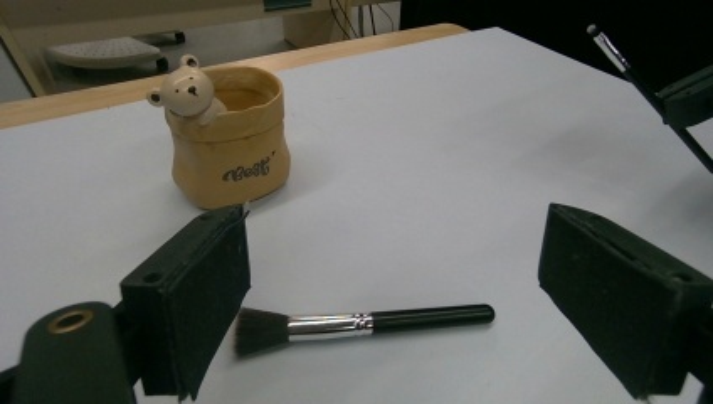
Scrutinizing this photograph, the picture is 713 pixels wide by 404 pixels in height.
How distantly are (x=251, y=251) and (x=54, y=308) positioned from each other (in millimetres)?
110

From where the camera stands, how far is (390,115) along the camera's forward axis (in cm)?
38.5

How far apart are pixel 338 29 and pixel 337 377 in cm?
173.0

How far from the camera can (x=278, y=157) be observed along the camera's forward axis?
10.36 inches

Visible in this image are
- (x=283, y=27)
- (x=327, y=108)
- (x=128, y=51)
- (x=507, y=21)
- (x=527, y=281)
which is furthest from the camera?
(x=283, y=27)

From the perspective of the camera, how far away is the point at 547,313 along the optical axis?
0.23 meters

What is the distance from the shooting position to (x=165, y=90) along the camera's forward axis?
19.7 cm

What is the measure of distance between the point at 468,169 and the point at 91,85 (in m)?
1.79

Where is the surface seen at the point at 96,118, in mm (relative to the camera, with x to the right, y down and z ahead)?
(-244, -78, 339)

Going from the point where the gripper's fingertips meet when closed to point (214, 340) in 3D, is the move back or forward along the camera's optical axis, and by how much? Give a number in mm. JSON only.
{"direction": "back", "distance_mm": 35}

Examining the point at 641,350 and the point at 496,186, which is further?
the point at 496,186

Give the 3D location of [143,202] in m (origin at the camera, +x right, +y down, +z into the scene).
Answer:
(-0.157, 0.000, 0.267)

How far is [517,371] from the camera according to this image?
0.651 ft

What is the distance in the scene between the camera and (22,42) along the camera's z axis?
1.07 meters

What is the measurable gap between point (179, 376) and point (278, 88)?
217 mm

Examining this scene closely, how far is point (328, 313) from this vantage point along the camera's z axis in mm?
213

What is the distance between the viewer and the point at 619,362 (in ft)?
0.23

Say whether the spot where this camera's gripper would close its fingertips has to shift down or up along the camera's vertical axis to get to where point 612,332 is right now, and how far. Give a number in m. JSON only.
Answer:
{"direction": "down", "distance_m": 0.019}

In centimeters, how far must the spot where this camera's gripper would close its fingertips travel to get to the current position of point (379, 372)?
11.4

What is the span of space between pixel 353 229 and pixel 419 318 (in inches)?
3.26

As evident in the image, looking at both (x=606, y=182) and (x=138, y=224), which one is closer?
(x=138, y=224)

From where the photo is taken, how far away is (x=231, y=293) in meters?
0.09

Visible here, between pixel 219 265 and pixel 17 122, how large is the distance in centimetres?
42.3

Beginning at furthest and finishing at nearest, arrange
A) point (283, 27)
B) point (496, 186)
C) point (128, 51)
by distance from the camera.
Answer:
point (283, 27), point (128, 51), point (496, 186)

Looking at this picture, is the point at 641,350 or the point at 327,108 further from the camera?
the point at 327,108

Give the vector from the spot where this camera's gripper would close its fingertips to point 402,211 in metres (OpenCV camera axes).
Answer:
(0.026, -0.001, 0.169)

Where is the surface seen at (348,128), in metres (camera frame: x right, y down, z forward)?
(-0.008, -0.072, 0.360)
